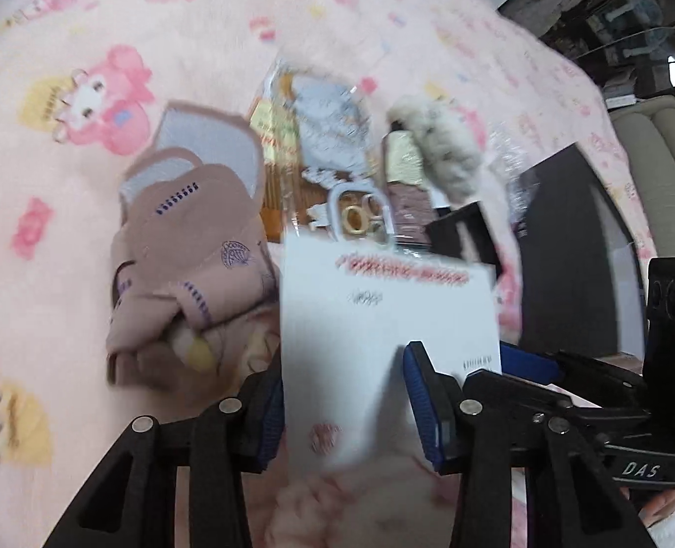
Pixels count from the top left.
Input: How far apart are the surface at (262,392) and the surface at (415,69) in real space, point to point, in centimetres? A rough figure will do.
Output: 35 centimetres or so.
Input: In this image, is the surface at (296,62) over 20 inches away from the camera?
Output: no
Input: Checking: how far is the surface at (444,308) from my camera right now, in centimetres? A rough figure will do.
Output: 15 centimetres, roughly.
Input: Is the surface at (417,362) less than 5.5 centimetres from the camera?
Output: no
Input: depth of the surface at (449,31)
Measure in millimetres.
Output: That's 370 millimetres.
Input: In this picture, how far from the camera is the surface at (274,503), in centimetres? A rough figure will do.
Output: Around 13 centimetres.
